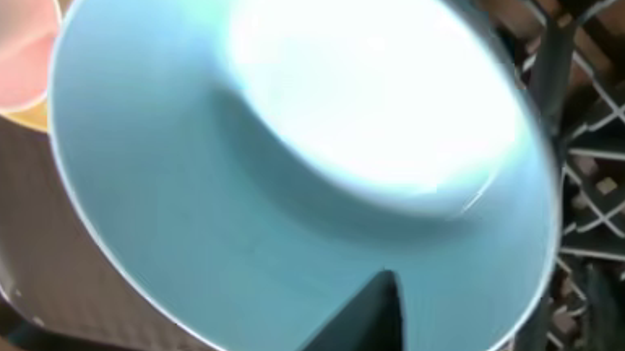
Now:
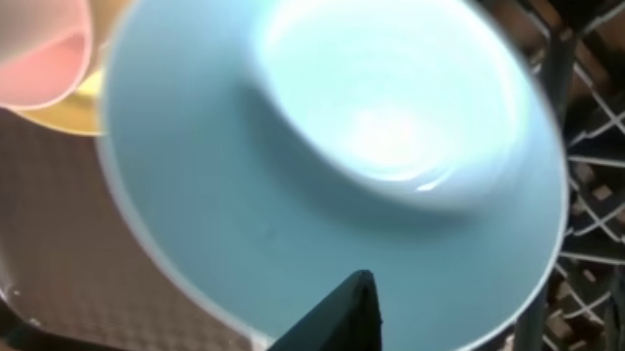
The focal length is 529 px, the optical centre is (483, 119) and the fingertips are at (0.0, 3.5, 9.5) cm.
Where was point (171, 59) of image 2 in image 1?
[121, 64]
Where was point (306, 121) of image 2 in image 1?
[285, 125]
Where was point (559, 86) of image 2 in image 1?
[556, 78]
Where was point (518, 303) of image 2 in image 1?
[516, 317]
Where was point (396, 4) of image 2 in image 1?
out of view
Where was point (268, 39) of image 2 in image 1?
[236, 38]
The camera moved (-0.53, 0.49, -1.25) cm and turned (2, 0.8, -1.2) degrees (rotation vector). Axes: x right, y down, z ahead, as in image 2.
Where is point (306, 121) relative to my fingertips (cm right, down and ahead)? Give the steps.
In image 1: (285, 125)
Lens distortion: small
Without the rotation = (285, 125) rotated by (-2, -0.8, 1.2) degrees = (276, 139)
Disparity in x = 276 - 306 = -30 px
Pixels from centre = 276 - 483 = -207 px
Depth = (focal length * move right - pixels from centre * move ahead) / disparity = (529 * (-0.53) - (-207) * (-1.25)) / (-30) = (-280.37 - 258.75) / (-30) = -539.12 / (-30) = 18.0 cm
Right of the camera = (x - centre x) * depth / focal length = (306 - 483) * 18.0 / 529 = -6.0 cm
Down from the camera = (y - centre y) * depth / focal length = (121 - 119) * 18.0 / 529 = 0.1 cm
Offset = (right, down, depth) - fingertips = (-6.0, 0.1, 18.0) - (0.0, 3.5, 9.5) = (-6.0, -3.4, 8.5) cm
Is that point where the fingertips would close? no
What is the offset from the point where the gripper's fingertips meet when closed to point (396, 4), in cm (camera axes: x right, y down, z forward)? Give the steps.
In image 1: out of view, so can't triangulate
Depth by eye: about 14.8 cm
Right of the camera = (x - centre x) * depth / focal length = (396 - 483) * 14.8 / 529 = -2.4 cm
Down from the camera = (y - centre y) * depth / focal length = (4 - 119) * 14.8 / 529 = -3.2 cm
Offset = (right, down, depth) - fingertips = (-2.4, -3.2, 14.8) - (0.0, 3.5, 9.5) = (-2.4, -6.7, 5.3) cm
Is that point where the fingertips would close? no
